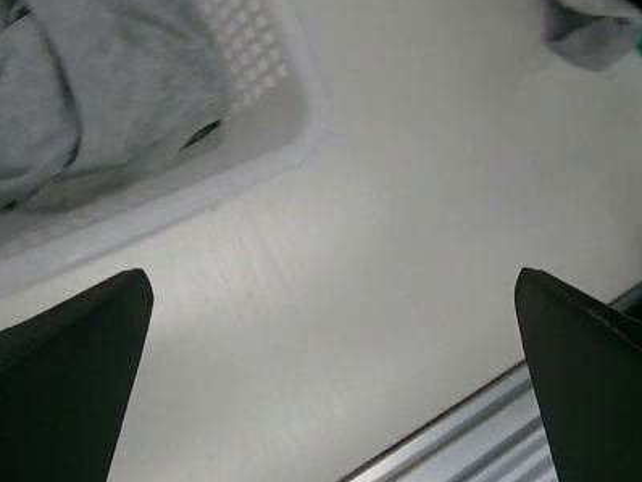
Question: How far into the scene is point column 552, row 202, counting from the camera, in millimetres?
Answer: Measured from the camera, point column 552, row 202 is 540 mm away.

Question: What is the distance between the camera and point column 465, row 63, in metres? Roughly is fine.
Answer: From where the picture was taken, point column 465, row 63 is about 0.52 m away.

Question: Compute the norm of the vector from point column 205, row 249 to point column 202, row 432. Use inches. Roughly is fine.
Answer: Measured in 3D, the distance from point column 205, row 249 to point column 202, row 432 is 5 in.

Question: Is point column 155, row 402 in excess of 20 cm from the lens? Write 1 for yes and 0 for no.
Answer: 1

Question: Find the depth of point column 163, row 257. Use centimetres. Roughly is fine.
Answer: The z-distance from the camera to point column 163, row 257 is 41 cm.

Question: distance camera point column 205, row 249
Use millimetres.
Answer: The camera sees point column 205, row 249 at a depth of 419 mm.

